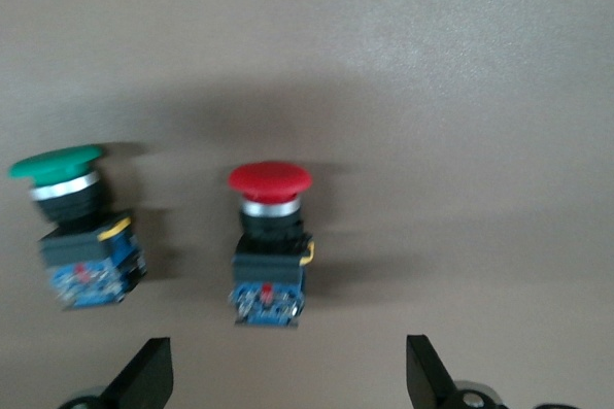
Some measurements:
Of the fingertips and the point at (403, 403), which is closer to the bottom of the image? The point at (403, 403).
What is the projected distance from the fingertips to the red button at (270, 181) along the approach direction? Approx. 29 mm.
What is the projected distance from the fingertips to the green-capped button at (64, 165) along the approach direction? Approx. 34 mm.
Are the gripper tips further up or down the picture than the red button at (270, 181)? Down.
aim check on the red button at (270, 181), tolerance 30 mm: No.
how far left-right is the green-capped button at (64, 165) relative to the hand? Left 108 mm.
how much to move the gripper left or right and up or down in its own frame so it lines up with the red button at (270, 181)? Left 10 mm, up 65 mm.
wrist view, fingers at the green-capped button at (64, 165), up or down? Up.
